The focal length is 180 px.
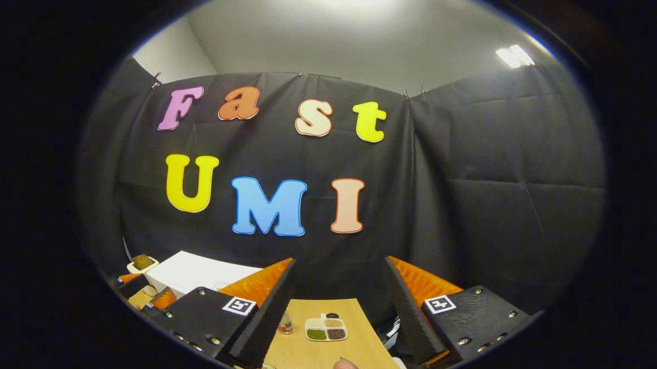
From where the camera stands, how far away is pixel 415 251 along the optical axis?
27.83 inches

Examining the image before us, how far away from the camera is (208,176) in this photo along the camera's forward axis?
68.1 cm

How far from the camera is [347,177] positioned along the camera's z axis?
33.05 inches

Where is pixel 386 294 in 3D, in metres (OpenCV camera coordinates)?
(0.325, 0.723, 0.804)

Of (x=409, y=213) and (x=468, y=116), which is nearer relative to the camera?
(x=468, y=116)

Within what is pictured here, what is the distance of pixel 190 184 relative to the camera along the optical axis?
0.652 metres

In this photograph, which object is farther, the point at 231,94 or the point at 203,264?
the point at 231,94

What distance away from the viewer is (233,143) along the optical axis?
0.723 meters

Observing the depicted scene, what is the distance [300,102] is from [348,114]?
0.863 ft

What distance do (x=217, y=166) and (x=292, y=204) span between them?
40.7 cm

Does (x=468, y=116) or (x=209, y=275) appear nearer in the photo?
(x=209, y=275)

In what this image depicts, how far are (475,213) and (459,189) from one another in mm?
139

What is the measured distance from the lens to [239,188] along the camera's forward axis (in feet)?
2.353

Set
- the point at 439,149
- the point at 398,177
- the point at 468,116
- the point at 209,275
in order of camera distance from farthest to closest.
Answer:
the point at 398,177 → the point at 439,149 → the point at 468,116 → the point at 209,275

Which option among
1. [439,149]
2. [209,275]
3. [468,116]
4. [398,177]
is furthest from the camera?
[398,177]

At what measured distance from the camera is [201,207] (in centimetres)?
66.1

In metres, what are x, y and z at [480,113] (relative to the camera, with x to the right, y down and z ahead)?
(0.643, -0.355, 0.491)

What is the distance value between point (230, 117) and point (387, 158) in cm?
84.6

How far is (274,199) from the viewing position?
0.751 m

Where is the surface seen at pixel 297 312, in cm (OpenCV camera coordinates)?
(-14.4, 61.9, 56.4)

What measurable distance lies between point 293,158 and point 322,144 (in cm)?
15.7

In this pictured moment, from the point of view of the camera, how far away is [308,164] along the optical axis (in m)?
0.801

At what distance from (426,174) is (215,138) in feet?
3.472
